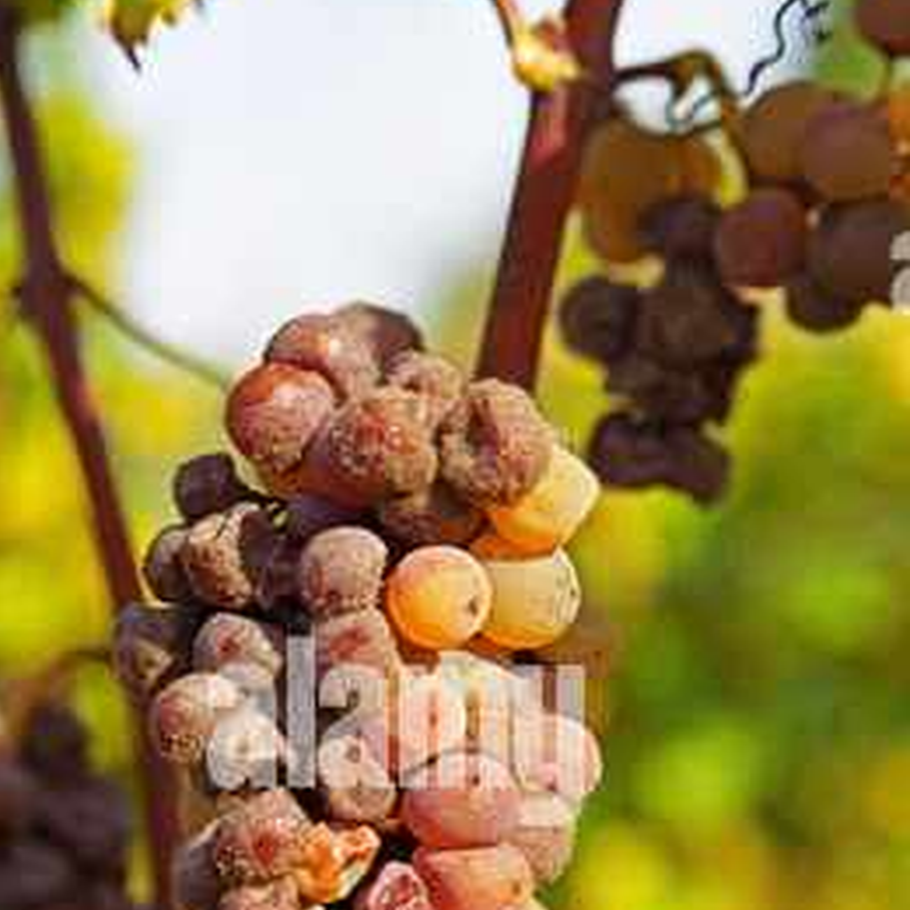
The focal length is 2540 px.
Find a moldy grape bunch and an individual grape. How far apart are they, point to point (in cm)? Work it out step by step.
Moldy grape bunch: at (372, 719), depth ≈ 33.9 cm
Individual grape: at (495, 442), depth ≈ 33.2 cm
Gap in the image plane ≈ 3.9 cm
Depth gap = 33.9 − 33.2 = 0.7 cm
Straight-line distance = √(gap in the image plane² + depth gap²) = √(3.9² + 0.7²) = 4.0 cm
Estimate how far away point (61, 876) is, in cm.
50.9
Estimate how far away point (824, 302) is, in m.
0.425
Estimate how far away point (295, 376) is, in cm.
35.3
